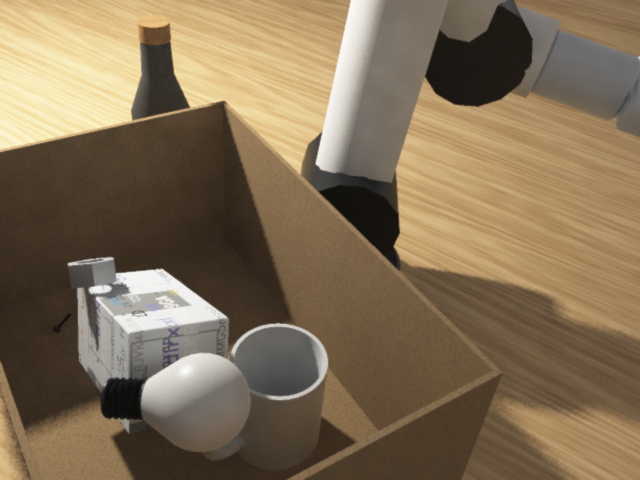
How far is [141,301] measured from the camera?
1.567 ft

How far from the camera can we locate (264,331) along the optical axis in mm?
527

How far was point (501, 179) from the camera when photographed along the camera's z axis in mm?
886

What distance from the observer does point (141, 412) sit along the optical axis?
40.4cm

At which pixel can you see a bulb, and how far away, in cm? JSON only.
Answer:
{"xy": [185, 401], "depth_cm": 38.3}

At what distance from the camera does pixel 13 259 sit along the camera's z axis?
614mm

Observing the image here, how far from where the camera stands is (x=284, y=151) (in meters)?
0.899

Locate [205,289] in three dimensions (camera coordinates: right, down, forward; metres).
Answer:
(-0.117, 0.050, 0.680)

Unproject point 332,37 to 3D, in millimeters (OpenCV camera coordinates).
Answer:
(23, -366, 1206)

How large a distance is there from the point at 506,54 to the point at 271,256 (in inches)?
11.15

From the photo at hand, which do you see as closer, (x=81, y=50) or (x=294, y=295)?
(x=294, y=295)

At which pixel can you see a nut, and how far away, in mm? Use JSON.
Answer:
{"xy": [92, 272], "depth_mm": 481}

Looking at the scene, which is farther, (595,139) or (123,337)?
(595,139)

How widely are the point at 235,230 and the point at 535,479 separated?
1.233 feet

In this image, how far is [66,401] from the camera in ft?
1.852

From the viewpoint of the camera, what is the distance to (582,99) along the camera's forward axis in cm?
59.6

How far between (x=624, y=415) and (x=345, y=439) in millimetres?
257

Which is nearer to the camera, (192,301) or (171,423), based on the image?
(171,423)

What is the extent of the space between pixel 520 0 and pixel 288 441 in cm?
123.0
